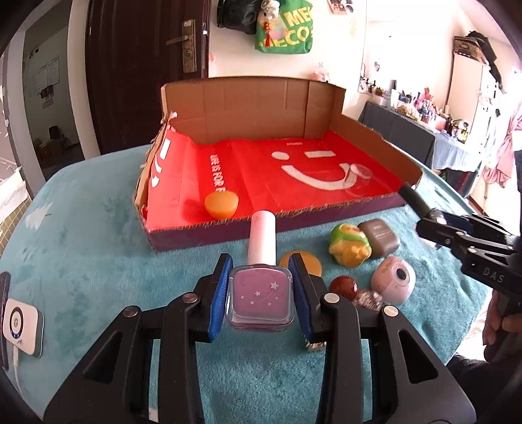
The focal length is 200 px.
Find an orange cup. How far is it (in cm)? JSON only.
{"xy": [221, 204], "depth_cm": 21.6}
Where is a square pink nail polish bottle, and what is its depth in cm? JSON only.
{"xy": [259, 300], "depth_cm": 9.2}
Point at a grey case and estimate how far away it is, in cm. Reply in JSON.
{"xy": [380, 238], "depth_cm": 18.9}
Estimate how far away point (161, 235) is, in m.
0.161
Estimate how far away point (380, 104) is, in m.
1.137
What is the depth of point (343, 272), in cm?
17.7
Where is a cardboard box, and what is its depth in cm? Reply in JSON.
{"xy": [254, 111], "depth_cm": 36.4}
